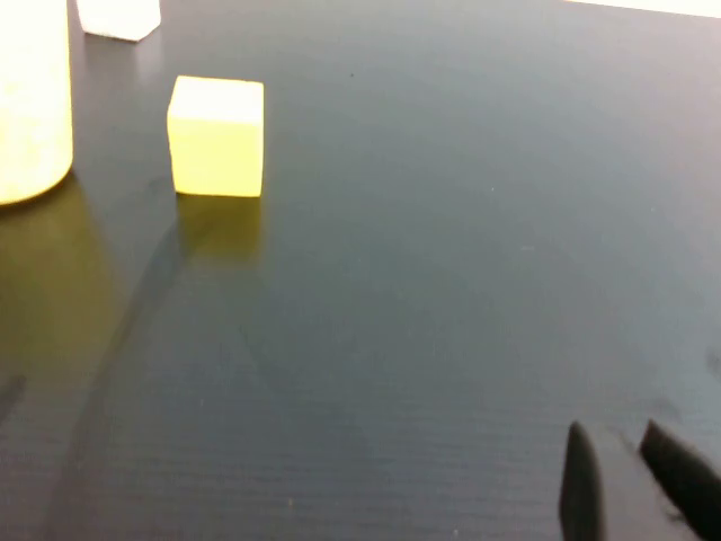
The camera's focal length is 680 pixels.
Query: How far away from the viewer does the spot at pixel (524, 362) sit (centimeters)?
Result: 23.6cm
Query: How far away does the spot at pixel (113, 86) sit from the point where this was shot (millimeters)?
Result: 356mm
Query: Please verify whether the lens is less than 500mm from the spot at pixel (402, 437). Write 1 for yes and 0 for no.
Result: 1
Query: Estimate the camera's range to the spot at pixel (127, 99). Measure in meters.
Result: 0.347m
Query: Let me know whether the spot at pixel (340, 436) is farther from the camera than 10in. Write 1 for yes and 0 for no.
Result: 0
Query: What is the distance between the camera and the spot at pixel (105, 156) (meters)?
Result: 0.304m
